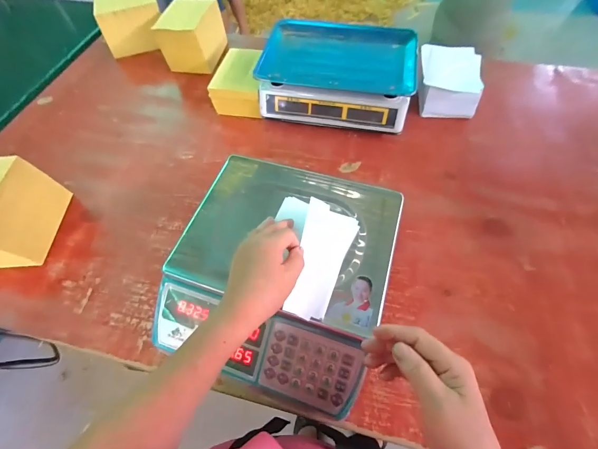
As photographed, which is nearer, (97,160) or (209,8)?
(97,160)

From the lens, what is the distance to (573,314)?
444 millimetres

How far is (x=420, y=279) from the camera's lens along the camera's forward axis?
1.578 ft

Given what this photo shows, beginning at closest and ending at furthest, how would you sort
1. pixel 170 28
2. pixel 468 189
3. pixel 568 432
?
pixel 568 432, pixel 468 189, pixel 170 28

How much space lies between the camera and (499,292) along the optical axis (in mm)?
470

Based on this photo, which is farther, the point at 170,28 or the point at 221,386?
the point at 170,28

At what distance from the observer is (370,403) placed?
1.311 ft

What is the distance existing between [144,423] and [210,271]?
0.19 meters

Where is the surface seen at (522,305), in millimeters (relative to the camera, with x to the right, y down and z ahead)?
(347, 126, 456)

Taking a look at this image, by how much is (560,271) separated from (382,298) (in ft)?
1.12

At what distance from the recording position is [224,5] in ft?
6.95

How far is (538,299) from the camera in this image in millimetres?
456

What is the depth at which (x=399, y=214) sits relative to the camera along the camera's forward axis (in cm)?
43.6

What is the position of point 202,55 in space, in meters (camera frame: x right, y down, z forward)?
(-0.245, -0.429, 0.747)

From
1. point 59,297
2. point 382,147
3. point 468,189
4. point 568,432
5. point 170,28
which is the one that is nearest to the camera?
point 568,432

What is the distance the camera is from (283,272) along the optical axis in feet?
1.02

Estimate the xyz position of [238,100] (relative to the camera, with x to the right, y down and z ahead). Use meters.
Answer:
(-0.137, -0.281, 0.665)

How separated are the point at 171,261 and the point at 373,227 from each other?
0.29m

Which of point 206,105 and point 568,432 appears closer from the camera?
point 568,432

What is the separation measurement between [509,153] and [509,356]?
0.43 m

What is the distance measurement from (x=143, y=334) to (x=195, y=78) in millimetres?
645

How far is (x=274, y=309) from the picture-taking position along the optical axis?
30.5 centimetres

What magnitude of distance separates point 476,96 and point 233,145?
0.53m
